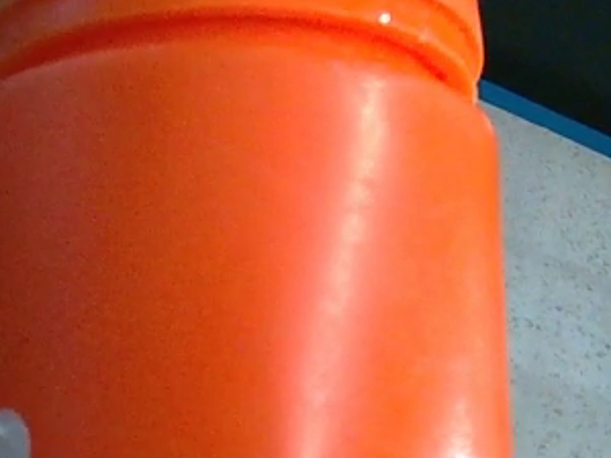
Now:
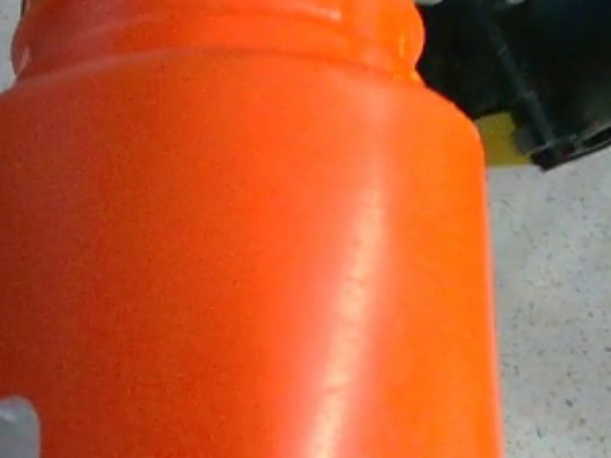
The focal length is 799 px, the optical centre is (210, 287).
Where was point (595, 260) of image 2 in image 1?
hidden
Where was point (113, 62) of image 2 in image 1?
moved
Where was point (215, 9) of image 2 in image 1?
moved
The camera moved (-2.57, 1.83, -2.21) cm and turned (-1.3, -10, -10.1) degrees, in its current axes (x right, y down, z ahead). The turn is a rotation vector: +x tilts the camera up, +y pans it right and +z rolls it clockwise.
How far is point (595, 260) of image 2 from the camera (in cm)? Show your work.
Same point in image 1: hidden, so can't triangulate
Estimated depth ≈ 45.4 cm
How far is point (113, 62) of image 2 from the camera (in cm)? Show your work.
Same point in image 1: it moved, so can't triangulate
Estimated depth ≈ 6.2 cm
